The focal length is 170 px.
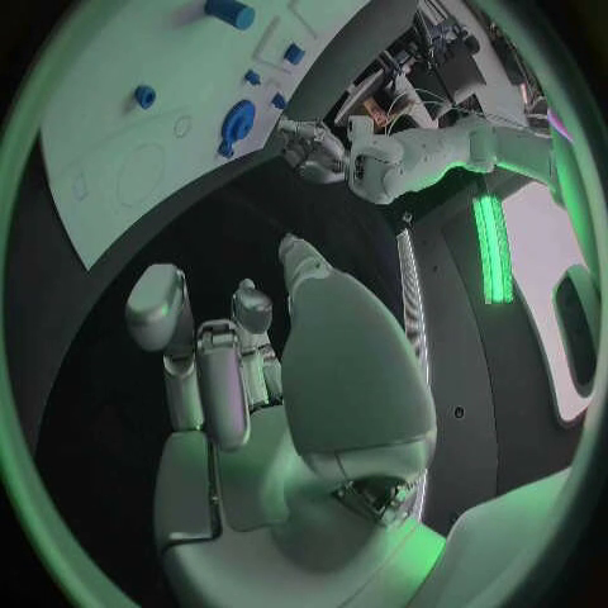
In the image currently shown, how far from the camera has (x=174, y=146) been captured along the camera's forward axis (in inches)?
5.19

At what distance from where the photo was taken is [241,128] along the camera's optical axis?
190 mm

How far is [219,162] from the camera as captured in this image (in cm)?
24.0

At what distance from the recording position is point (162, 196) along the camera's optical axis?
171 millimetres

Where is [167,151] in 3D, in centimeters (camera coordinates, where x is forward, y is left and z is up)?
(12.8, 14.7, 13.7)

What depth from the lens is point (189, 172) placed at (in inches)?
7.49

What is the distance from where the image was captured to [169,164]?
0.144 metres

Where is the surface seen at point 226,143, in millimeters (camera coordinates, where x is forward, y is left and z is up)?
(206, 112, 197)

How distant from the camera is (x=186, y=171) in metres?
0.183

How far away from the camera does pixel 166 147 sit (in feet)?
0.404

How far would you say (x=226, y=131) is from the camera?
0.182 m
